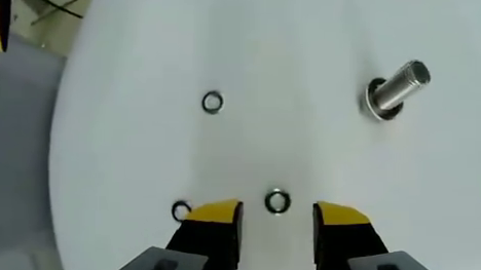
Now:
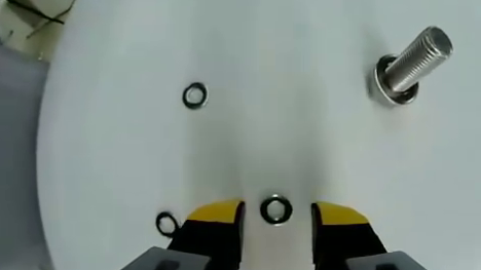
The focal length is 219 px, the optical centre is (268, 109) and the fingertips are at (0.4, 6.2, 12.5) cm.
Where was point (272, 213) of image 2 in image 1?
[274, 204]
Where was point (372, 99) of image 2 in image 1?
[362, 114]
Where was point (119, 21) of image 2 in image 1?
[139, 25]
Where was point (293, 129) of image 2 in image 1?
[294, 137]
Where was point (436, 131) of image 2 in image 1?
[419, 145]
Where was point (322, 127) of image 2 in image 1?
[318, 137]
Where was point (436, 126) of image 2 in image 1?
[419, 140]
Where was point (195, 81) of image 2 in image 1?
[212, 89]
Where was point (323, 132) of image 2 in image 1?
[319, 141]
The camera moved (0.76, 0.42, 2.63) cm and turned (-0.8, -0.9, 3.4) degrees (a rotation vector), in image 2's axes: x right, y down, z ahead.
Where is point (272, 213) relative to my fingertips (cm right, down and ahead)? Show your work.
Same point in image 1: (274, 204)
Lens distortion: small
With the camera's turn undone = (274, 204) rotated by (0.8, 0.9, -3.4) degrees = (283, 200)
Parallax in y = 200 - 213 = -13 px
Pixels from centre = 200 - 109 = 91 px
Depth = (focal length * move down - pixels from centre * move ahead) / parallax = (219 * 0.42 - 91 * 2.63) / (-13) = (91.98 - 239.33) / (-13) = -147.35 / (-13) = 11.3 cm
Right of the camera: about 0.2 cm
Down from the camera: about 5.8 cm
From the fingertips = (right, down, depth) - fingertips = (0.2, 5.8, 11.3) - (0.4, 6.2, 12.5) = (-0.2, -0.4, -1.2) cm
Between the fingers? yes
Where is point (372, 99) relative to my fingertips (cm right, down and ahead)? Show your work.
Same point in image 1: (362, 114)
Lens distortion: small
With the camera's turn undone = (362, 114) rotated by (0.8, 0.9, -3.4) degrees = (366, 105)
Parallax in x = 366 - 372 = -6 px, too small to triangulate
Estimated depth: about 14.0 cm
Right of the camera: about 7.2 cm
Down from the camera: about -0.8 cm
From the fingertips = (right, down, depth) - fingertips = (7.2, -0.8, 14.0) - (0.4, 6.2, 12.5) = (6.8, -7.0, 1.5) cm
Between the fingers? no
